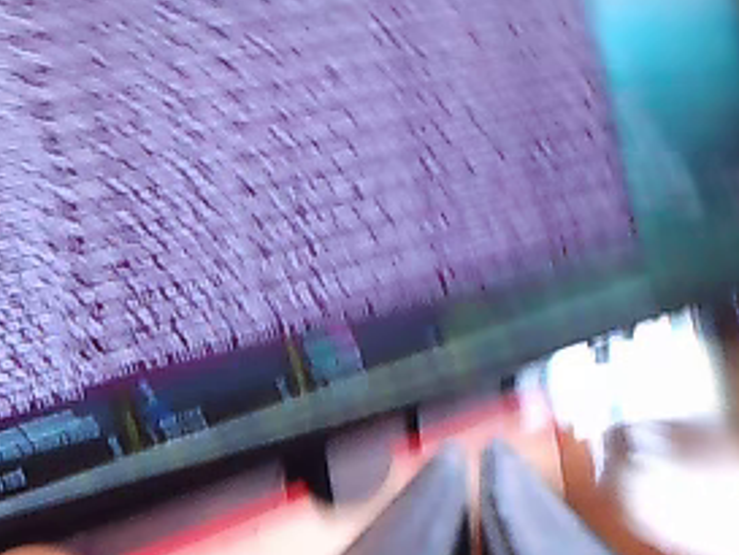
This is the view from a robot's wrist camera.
The spot at pixel (36, 147) and the spot at pixel (680, 439) differ in depth, and the closer of them is the spot at pixel (36, 147).
The real-world distance between the spot at pixel (315, 412) and the monitor seen at (226, 198) is approximately 110 mm.
By my estimate, the spot at pixel (293, 120) is 578 mm from the camera.
The estimated depth of the monitor seen at (226, 198) from the camera is 567 mm.
By my estimate, the spot at pixel (79, 171) is 543 mm from the camera.
